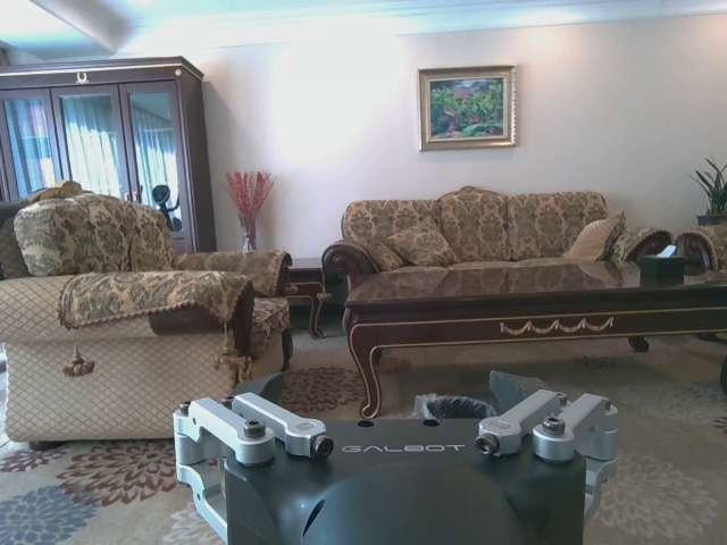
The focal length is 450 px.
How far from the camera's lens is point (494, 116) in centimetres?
372.0

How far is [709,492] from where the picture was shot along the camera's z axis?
4.263ft

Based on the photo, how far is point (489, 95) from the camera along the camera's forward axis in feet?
12.12

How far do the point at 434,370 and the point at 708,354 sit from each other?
1.51 meters

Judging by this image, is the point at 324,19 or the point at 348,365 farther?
the point at 324,19

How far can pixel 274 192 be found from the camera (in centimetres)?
385.3

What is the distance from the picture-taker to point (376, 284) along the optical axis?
2206mm

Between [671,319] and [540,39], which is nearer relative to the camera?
[671,319]

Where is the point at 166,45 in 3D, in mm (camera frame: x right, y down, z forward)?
(-1668, -1945, 3707)

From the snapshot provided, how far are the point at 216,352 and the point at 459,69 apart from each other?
3.13 metres

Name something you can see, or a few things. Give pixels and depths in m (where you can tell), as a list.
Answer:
- glass cabinet [108,149]
- black tissue box [661,267]: 1.949 m

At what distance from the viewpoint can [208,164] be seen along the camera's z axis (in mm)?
3790

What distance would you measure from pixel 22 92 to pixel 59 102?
0.30 m

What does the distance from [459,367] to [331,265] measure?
1.08m

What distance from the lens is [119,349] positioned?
1624 mm

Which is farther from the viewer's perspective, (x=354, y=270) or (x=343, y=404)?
(x=354, y=270)

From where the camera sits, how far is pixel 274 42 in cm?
368.3

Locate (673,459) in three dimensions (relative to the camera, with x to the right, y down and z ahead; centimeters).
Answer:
(101.4, 59.7, 147.4)
